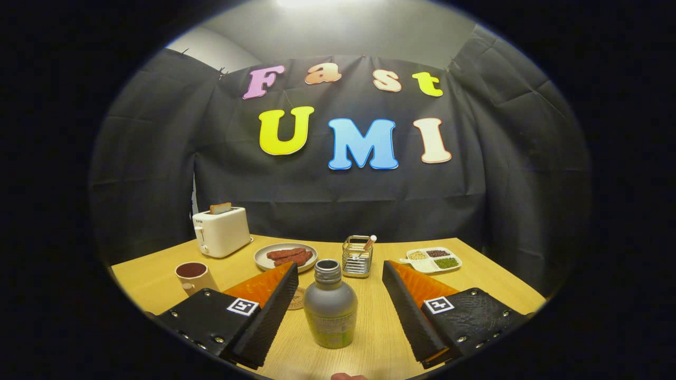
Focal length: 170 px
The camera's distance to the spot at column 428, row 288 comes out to 9 centimeters.
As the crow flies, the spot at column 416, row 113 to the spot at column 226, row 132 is 111 centimeters.
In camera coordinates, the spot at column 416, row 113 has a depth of 75 centimeters.
